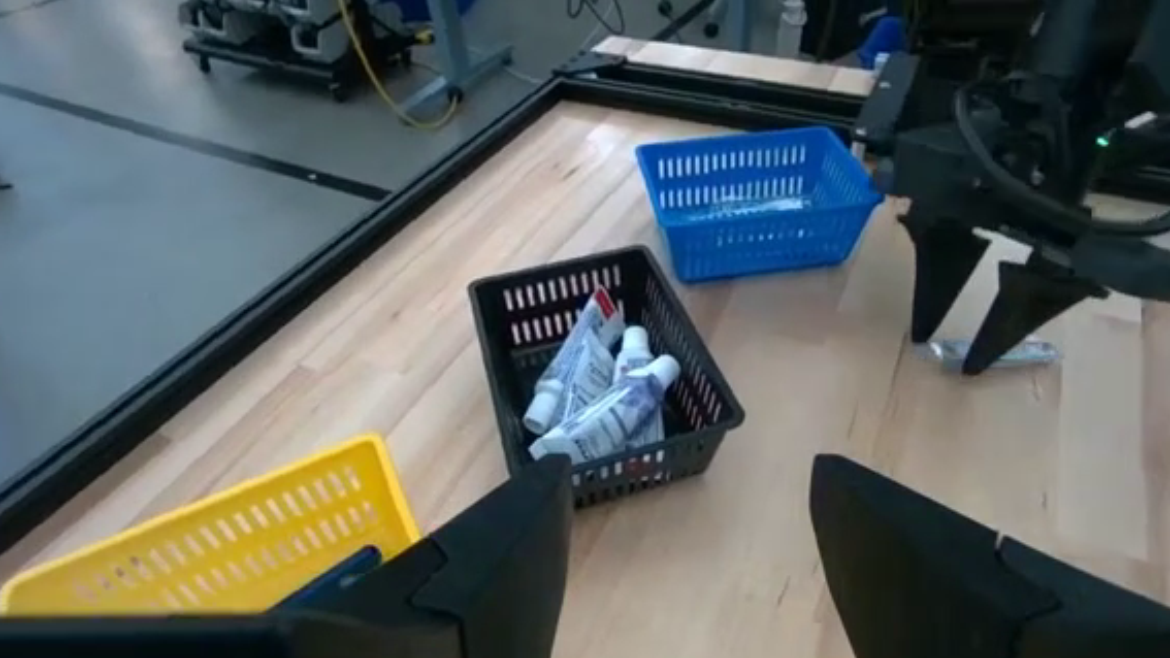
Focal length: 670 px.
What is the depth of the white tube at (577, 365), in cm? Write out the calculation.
True span ≈ 3.5 cm
Edge pixels: (557, 353), (608, 385)
Span in pixels = √((608 - 557)² + (385 - 353)²) = 60 px
Depth = focal length × true span / span in pixels = 670 × 3.5 / 60 = 39.1 cm
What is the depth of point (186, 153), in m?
2.540
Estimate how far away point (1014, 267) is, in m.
0.339
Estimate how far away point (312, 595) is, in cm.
28.8
